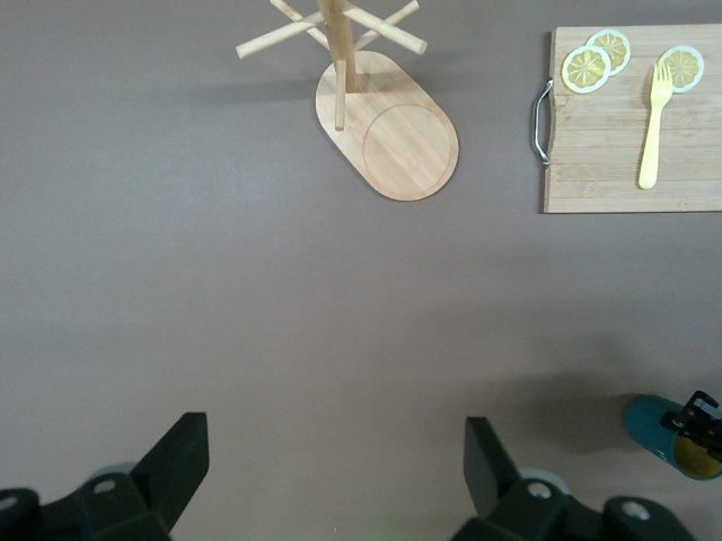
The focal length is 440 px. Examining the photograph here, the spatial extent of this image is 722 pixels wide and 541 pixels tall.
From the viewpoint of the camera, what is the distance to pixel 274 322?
25.13 inches

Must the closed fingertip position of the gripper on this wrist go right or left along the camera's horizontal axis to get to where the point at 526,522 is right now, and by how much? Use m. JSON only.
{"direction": "right", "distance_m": 0.045}

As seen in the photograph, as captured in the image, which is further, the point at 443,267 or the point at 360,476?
the point at 360,476

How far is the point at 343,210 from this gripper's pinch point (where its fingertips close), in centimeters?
47.5

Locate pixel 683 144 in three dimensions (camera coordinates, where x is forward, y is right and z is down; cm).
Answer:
(58.0, 42.7, -17.5)

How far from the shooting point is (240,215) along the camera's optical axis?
61.6cm

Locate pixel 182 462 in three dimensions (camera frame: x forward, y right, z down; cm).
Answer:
(12.9, -5.4, 5.6)

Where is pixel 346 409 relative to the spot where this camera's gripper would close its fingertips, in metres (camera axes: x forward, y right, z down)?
(0.492, -0.016, 0.140)

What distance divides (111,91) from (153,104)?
0.199 ft

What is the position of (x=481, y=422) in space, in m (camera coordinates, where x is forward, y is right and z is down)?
(0.144, 0.038, 0.048)

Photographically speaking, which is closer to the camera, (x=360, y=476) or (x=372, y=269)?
(x=372, y=269)

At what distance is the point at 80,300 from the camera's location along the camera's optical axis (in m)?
0.637

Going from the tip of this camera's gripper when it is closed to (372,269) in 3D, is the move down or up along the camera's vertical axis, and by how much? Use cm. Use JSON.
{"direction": "up", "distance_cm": 7.0}

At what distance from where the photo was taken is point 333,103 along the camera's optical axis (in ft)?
1.922

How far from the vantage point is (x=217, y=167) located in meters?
0.607

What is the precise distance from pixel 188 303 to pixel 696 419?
0.665m

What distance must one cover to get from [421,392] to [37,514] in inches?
23.11

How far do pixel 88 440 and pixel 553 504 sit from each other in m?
0.766

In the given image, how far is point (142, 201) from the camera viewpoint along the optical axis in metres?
0.615

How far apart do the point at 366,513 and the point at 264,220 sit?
47.8 cm

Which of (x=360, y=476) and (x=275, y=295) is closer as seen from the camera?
(x=275, y=295)

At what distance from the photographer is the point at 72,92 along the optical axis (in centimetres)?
59.4

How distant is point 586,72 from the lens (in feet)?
1.849

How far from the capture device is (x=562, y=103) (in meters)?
0.574

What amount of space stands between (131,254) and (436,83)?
1.607 ft
